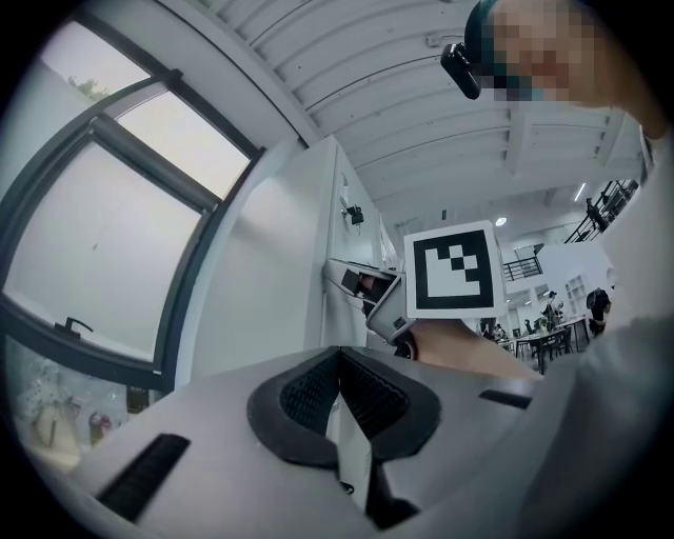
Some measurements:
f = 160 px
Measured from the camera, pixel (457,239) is 9 cm away.
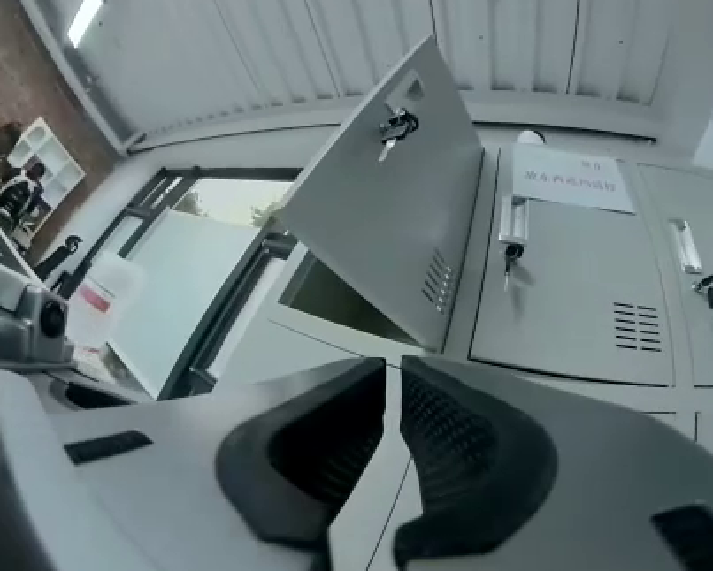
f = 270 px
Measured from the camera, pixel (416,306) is 28 cm away.
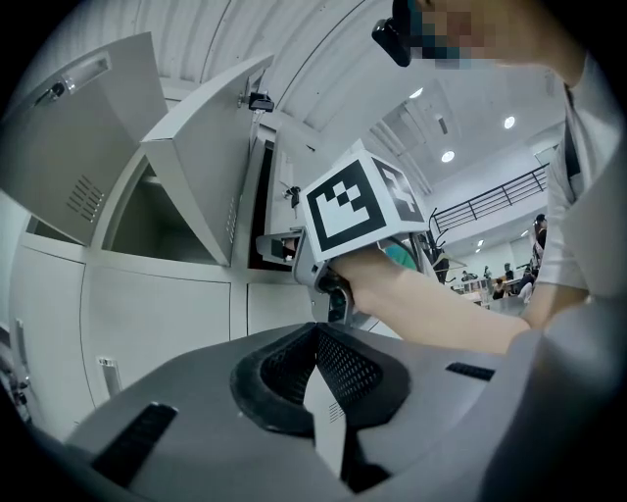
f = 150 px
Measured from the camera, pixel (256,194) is 34 cm away.
